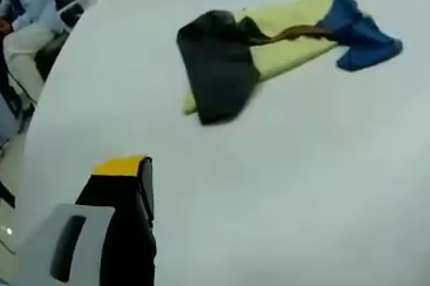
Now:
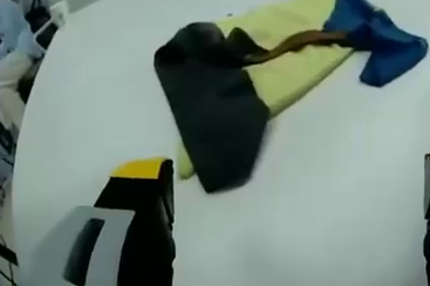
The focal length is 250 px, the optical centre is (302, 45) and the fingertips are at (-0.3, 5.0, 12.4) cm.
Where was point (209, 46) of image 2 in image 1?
[223, 26]
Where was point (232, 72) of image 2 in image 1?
[238, 46]
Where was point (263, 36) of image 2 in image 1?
[267, 26]
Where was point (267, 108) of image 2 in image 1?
[259, 73]
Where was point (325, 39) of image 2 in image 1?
[315, 32]
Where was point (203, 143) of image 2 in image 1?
[207, 90]
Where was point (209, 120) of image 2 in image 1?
[213, 76]
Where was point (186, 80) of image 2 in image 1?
[201, 50]
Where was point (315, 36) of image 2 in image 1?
[308, 30]
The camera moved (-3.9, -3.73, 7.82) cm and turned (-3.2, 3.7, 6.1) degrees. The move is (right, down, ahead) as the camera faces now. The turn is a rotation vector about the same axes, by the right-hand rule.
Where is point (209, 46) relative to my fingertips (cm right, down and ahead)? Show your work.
Match in image 1: (223, 26)
Lens distortion: small
Without the rotation = (223, 26) rotated by (3.2, -3.7, -6.1) degrees = (202, 21)
Shift in y = 21 − 46 = -25 px
Pixels from centre = 21 − 45 = -24 px
Depth = (focal length × move down − pixels from centre × move ahead) / shift = (250 × (-3.73) − (-24) × 7.82) / (-25) = (-932.5 − (-187.68)) / (-25) = -744.82 / (-25) = 29.8 cm
Right of the camera ≈ -11.7 cm
Down from the camera ≈ 0.1 cm
Offset = (right, down, depth) − fingertips = (-11.7, 0.1, 29.8) − (-0.3, 5.0, 12.4) = (-11.4, -4.9, 17.4) cm
If I closed now, would that point be between the fingertips? no
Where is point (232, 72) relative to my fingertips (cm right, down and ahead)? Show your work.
Match in image 1: (238, 46)
Lens distortion: small
Without the rotation = (238, 46) rotated by (3.2, -3.7, -6.1) degrees = (220, 40)
Shift in y = 40 − 72 = -32 px
Pixels from centre = 40 − 45 = -5 px
Depth = (focal length × move down − pixels from centre × move ahead) / shift = (250 × (-3.73) − (-5) × 7.82) / (-32) = (-932.5 − (-39.1)) / (-32) = -893.4 / (-32) = 27.9 cm
Right of the camera ≈ -8.1 cm
Down from the camera ≈ 3.1 cm
Offset = (right, down, depth) − fingertips = (-8.1, 3.1, 27.9) − (-0.3, 5.0, 12.4) = (-7.8, -1.9, 15.5) cm
If I closed now, would that point be between the fingertips? no
